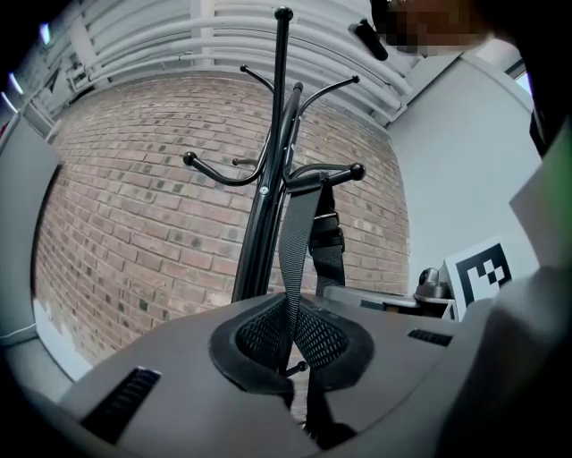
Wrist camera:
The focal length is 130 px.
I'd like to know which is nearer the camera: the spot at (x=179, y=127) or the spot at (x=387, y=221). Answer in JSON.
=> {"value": "spot at (x=179, y=127)"}
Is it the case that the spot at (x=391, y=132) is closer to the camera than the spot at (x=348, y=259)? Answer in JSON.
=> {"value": false}
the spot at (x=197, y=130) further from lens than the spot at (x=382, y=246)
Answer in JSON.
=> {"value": false}
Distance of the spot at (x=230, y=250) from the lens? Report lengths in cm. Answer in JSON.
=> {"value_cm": 43.9}
